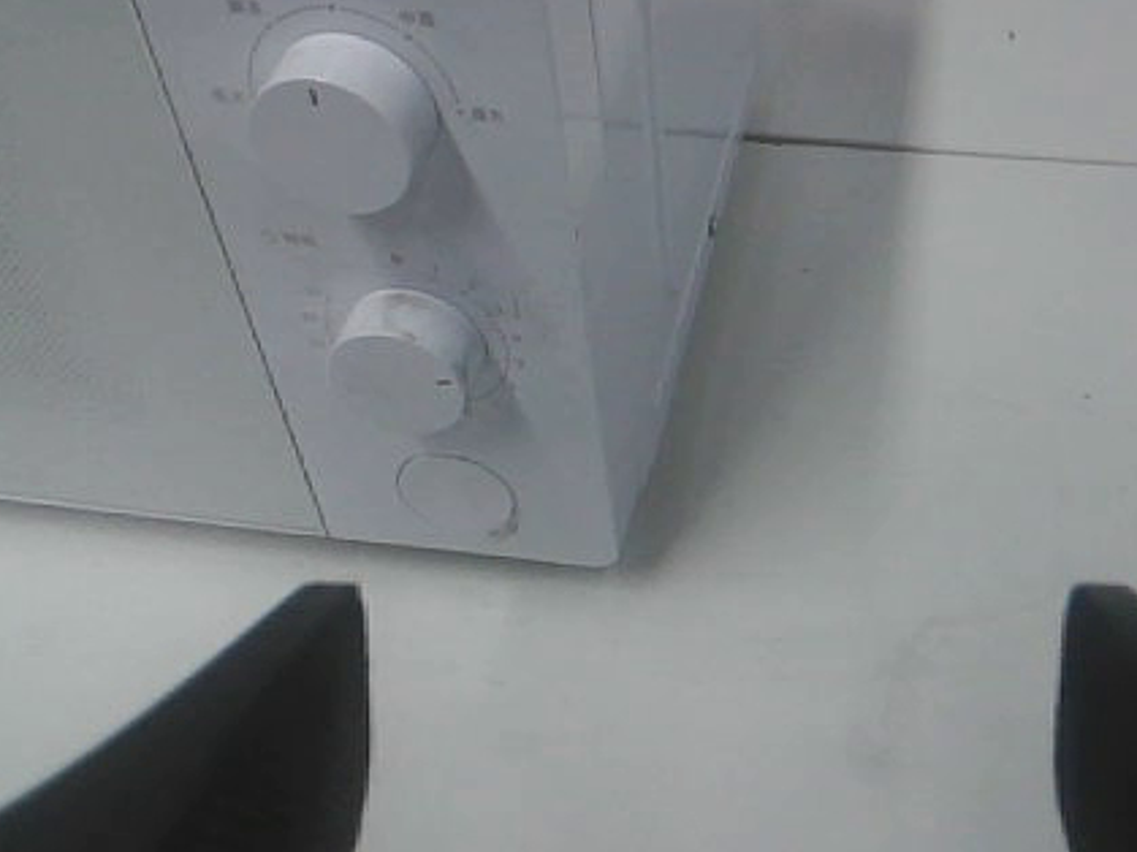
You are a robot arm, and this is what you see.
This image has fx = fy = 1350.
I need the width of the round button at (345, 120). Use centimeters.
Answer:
~3cm.
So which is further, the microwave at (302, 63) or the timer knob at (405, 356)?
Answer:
The timer knob.
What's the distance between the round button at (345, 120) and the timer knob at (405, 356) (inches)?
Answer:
~3in.
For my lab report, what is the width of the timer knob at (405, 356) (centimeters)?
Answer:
~3cm.
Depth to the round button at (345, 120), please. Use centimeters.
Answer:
~29cm.
